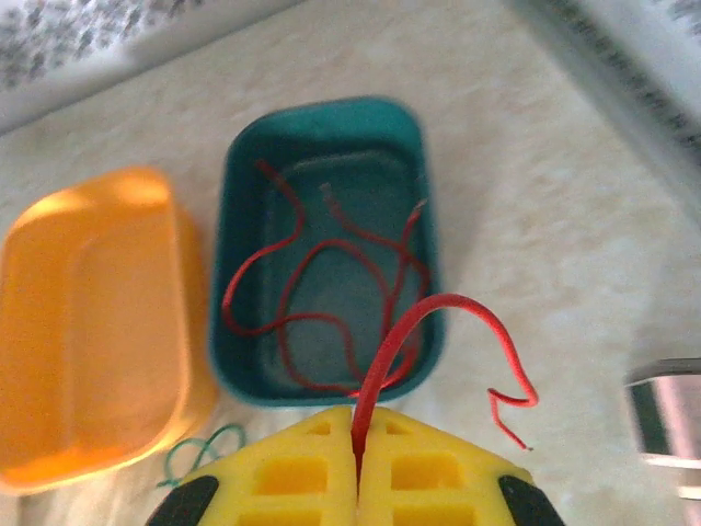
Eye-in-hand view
Out of pixel (348, 143) and pixel (154, 157), closest to the camera is pixel (348, 143).
From where the picture was taken, pixel (524, 173) is about 37 centimetres away.
The direct distance between pixel (372, 324) and pixel (186, 295) works out to 14 centimetres.
The real-world distance between pixel (348, 143) and pixel (524, 173) is approximately 16 centimetres.
Pixel (154, 157) and pixel (257, 300) sit about 22 centimetres from each other.
The distance between the lens and pixel (186, 295) is 32 centimetres.
Seen from the camera, pixel (150, 304) lies at a depth of 39 centimetres.
